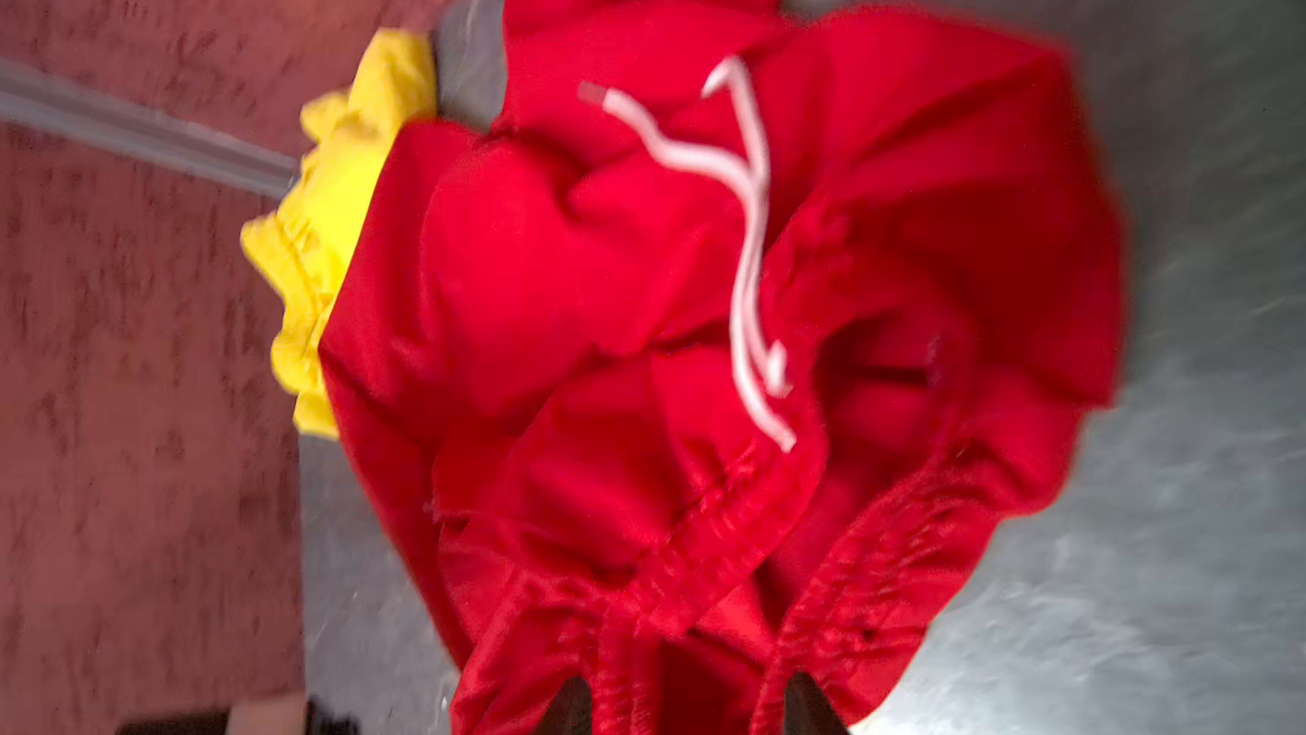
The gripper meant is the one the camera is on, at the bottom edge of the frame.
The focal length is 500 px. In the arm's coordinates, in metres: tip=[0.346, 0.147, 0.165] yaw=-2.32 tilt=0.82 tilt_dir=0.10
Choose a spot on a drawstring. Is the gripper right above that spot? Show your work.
Drawstring: pixel (759, 360)
Going straight down, the gripper lands at: (870, 577)
Offset right in the picture ≈ -0.042 m
Offset up in the picture ≈ 0.077 m
Picture right, in the arm's axes = (cos(yaw), sin(yaw)) = (cos(-2.32), sin(-2.32)) = (-0.681, -0.732)
Picture up, in the arm's axes = (-sin(yaw), cos(yaw)) = (0.732, -0.681)
Move = offset right · picture right + offset up · picture up = -0.042 · (-0.681, -0.732) + 0.077 · (0.732, -0.681) = (0.085, -0.022) m
New position = tip + move = (0.346, 0.147) + (0.085, -0.022) = (0.431, 0.125) m
Length of the move = √(0.085² + (-0.022)²) = 0.088 m
Lined up (within 0.02 m)? 0.088 ≥ 0.02, so no
